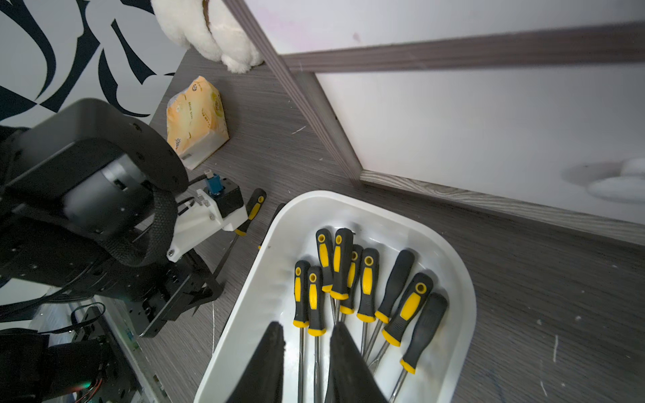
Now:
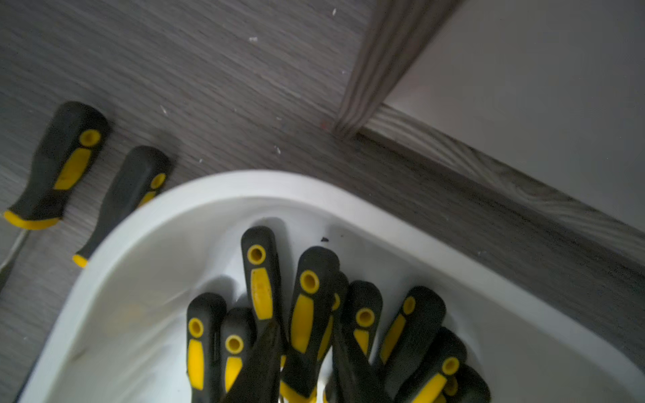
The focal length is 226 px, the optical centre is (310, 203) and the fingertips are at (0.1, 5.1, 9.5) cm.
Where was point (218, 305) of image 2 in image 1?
[307, 264]
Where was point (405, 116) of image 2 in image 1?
[375, 172]
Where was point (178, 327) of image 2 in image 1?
[291, 276]
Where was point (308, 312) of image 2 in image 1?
[338, 252]
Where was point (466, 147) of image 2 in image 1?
[405, 178]
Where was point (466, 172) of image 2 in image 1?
[408, 188]
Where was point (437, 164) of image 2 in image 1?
[395, 188]
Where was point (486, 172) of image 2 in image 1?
[418, 187]
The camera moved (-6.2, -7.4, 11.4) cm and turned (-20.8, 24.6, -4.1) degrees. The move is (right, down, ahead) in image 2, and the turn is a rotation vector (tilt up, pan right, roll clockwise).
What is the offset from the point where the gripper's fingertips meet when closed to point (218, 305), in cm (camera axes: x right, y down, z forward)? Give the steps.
In image 1: (307, 264)
Lens distortion: small
Corrected for the turn = (307, 264) rotated by (20.8, -24.6, 4.1) degrees = (202, 177)
Disparity in y = 177 − 305 = -128 px
Pixels from centre = 177 − 203 = -26 px
Depth = (focal length × move down − pixels from centre × move ahead) / disparity = (226 × (-7.4) − (-26) × 11.4) / (-128) = (-1672.4 − (-296.4)) / (-128) = -1376 / (-128) = 10.8 cm
Right of the camera ≈ -4.4 cm
Down from the camera ≈ 4.5 cm
Offset = (right, down, depth) − fingertips = (-4.4, 4.5, 10.8) − (0.1, 5.1, 9.5) = (-4.5, -0.6, 1.3) cm
If I closed now, would that point be between the fingertips? maybe
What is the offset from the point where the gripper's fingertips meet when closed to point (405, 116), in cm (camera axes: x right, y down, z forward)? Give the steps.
In image 1: (375, 172)
Lens distortion: small
Corrected for the turn = (375, 172) rotated by (20.8, -24.6, 4.1) degrees = (282, 83)
Disparity in x = 282 − 405 = -123 px
Pixels from centre = 282 − 310 = -28 px
Depth = (focal length × move right − pixels from centre × move ahead) / disparity = (226 × (-6.2) − (-28) × 11.4) / (-123) = (-1401.2 − (-319.2)) / (-123) = -1082 / (-123) = 8.8 cm
Right of the camera ≈ 3.7 cm
Down from the camera ≈ -3.2 cm
Offset = (right, down, depth) − fingertips = (3.7, -3.2, 8.8) − (0.1, 5.1, 9.5) = (3.6, -8.3, -0.7) cm
If I closed now, would that point be between the fingertips? no
